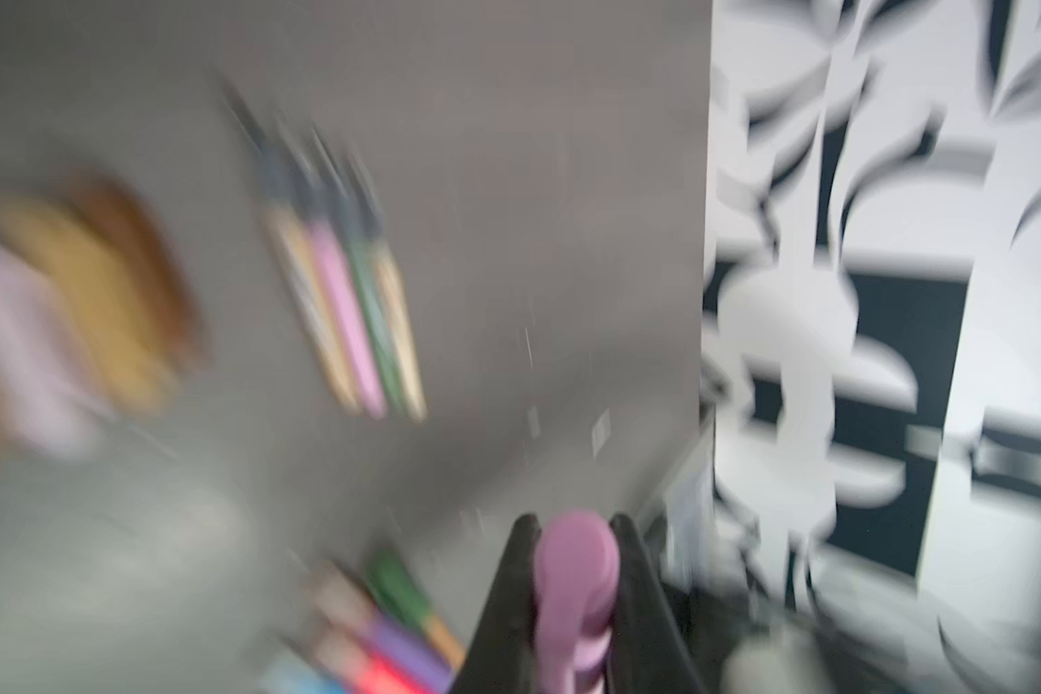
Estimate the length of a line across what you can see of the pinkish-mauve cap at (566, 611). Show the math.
Actual span ≈ 1.2 cm
Edge pixels: (536, 611), (612, 611)
Span in pixels = 612 - 536 = 76 px
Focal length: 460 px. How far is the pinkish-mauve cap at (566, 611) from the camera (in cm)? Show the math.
Distance = focal length * actual span / span in pixels = 460 * 1.2 / 76 = 7.3 cm
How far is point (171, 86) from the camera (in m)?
0.16
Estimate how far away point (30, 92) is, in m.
0.13
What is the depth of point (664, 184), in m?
0.50
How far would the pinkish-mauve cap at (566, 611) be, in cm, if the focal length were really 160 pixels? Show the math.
Distance = focal length * actual span / span in pixels = 160 * 1.2 / 76 = 2.5 cm
